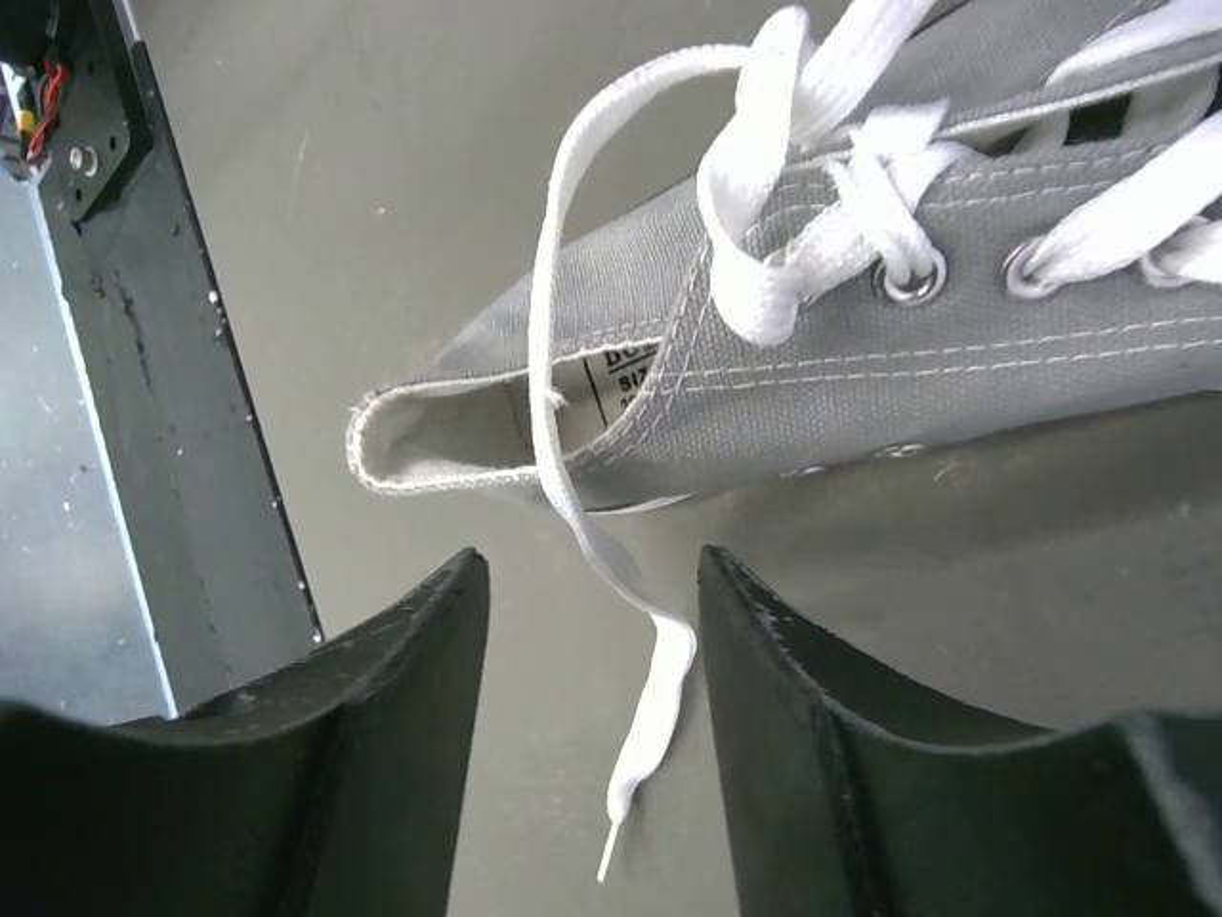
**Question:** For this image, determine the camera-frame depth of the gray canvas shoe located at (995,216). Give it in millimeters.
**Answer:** ~98 mm

